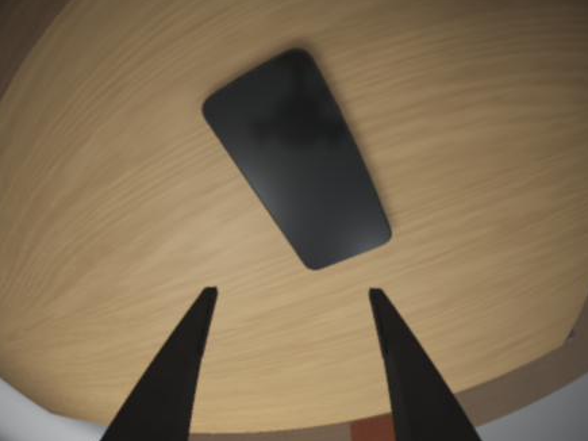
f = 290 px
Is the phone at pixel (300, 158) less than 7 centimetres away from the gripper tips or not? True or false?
False
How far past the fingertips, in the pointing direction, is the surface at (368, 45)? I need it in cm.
10.1 centimetres
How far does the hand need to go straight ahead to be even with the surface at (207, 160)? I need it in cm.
10.1 centimetres
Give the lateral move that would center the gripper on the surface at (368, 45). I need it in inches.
1.7 inches right
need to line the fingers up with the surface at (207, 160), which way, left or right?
Left
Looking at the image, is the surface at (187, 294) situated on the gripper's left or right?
Left
